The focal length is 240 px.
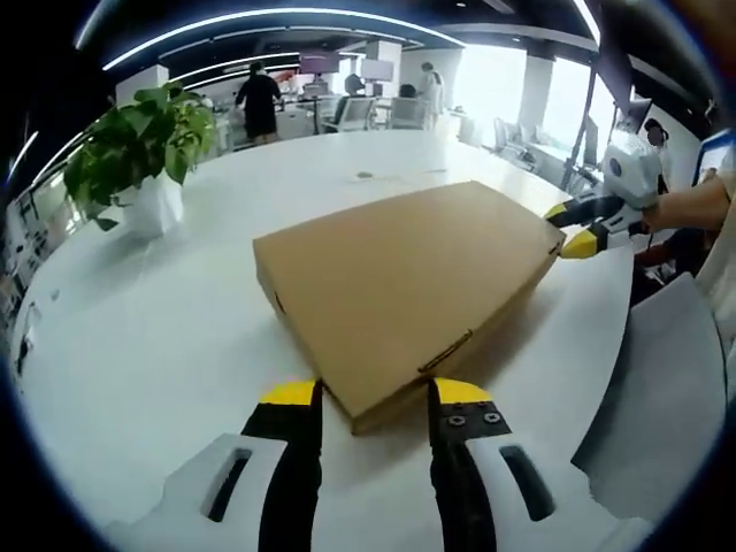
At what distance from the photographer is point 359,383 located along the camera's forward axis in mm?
98

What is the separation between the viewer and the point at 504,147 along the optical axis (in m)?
2.434

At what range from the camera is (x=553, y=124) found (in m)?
2.970

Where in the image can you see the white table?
(151,345)

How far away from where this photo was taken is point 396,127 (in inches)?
104.44

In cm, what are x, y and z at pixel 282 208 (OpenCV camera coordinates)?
(-17.1, -11.9, 40.6)

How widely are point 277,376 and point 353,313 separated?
0.393ft

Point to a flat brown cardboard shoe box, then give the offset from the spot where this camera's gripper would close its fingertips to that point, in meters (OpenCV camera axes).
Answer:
(403,276), offset (0.018, -0.049, 0.024)

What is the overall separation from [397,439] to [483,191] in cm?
27.5

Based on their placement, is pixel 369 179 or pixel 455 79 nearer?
pixel 369 179

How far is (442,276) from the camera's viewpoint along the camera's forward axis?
0.150m

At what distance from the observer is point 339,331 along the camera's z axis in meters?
0.118

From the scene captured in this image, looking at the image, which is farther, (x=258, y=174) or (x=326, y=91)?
(x=326, y=91)

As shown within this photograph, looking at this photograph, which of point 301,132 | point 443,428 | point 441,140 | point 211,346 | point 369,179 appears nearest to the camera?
point 443,428

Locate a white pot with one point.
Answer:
(151, 196)

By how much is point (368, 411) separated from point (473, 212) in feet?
0.656

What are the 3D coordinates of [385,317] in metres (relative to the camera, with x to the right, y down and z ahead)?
(0.005, 0.023, 0.125)

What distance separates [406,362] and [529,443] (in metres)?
0.165

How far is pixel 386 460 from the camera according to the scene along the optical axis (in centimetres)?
14.3

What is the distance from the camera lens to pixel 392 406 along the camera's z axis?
10.9 cm
